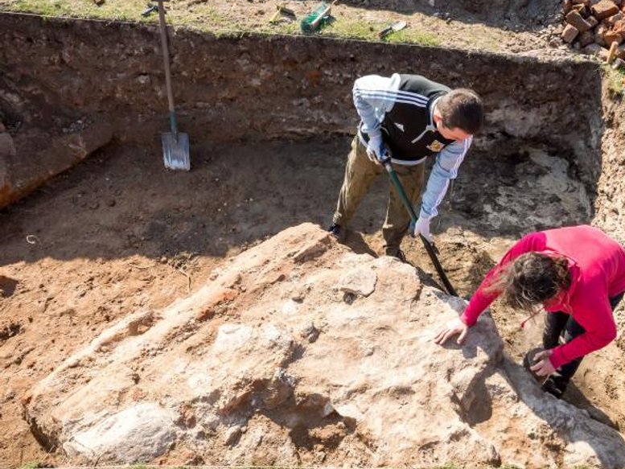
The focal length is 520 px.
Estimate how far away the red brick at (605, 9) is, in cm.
599.2
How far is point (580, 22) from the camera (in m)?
5.988
